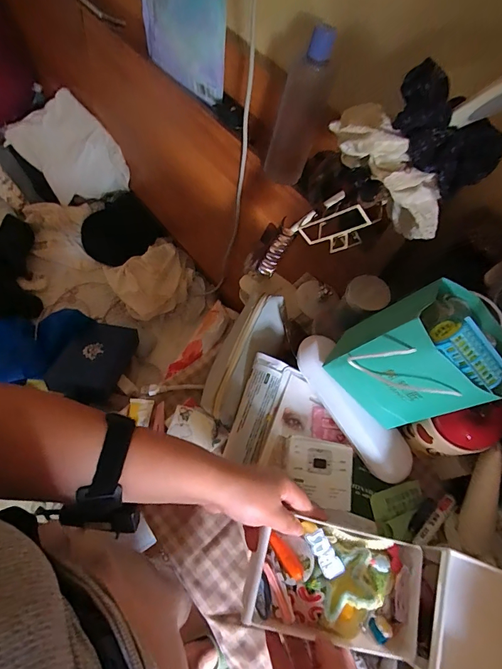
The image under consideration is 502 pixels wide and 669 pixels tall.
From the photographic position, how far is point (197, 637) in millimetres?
996

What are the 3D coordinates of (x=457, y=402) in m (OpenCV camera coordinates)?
(0.200, 0.066, 0.372)

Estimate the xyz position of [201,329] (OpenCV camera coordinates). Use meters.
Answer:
(-0.115, -0.011, 0.866)

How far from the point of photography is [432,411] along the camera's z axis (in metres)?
0.406

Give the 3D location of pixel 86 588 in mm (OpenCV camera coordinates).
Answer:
(-119, 183, 275)

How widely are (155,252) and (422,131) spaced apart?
0.745 m

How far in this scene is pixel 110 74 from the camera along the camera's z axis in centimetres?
93.3

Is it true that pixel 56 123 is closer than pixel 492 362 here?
No

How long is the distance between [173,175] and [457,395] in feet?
2.760

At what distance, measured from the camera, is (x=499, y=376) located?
0.347 metres

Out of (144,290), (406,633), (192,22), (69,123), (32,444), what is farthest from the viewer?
(69,123)

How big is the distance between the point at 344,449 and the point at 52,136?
3.554 ft

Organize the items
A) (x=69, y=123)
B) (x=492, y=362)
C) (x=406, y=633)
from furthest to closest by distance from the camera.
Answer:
1. (x=69, y=123)
2. (x=406, y=633)
3. (x=492, y=362)

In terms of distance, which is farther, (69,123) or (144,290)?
(69,123)

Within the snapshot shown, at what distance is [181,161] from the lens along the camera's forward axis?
0.886m

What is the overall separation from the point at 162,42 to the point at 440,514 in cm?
92.0

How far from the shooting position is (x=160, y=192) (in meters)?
1.031

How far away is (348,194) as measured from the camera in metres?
0.435

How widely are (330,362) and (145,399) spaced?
0.871ft

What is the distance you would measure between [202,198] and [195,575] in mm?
780

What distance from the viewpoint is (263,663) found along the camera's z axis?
422mm

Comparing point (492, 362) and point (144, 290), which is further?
point (144, 290)

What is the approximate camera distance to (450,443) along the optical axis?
1.410ft
